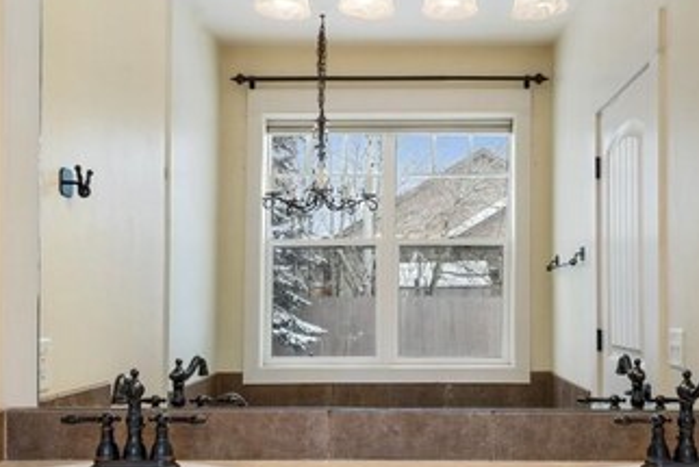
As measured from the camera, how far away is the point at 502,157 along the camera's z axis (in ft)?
5.64

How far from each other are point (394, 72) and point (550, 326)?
0.64m

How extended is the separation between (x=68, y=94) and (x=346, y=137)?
60 centimetres

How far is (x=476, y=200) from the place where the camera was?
1719 millimetres

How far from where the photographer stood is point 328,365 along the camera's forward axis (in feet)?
5.58

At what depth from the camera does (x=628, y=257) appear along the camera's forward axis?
1.69 m

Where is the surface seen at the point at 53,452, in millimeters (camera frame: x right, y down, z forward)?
(-616, 460, 1666)

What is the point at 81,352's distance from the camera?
1.72 meters

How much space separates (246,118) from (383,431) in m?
0.73

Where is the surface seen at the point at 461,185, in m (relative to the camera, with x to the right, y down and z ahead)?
(0.25, -0.10, 1.73)

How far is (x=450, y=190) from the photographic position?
1730 mm

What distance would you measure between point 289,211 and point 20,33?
0.67 meters

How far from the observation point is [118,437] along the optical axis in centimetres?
167

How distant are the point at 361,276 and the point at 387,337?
0.14 m

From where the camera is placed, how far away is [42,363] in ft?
5.59

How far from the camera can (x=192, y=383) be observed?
66.4 inches

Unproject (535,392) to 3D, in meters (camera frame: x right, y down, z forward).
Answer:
(0.40, 0.34, 1.65)

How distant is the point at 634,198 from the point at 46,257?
1.27 m
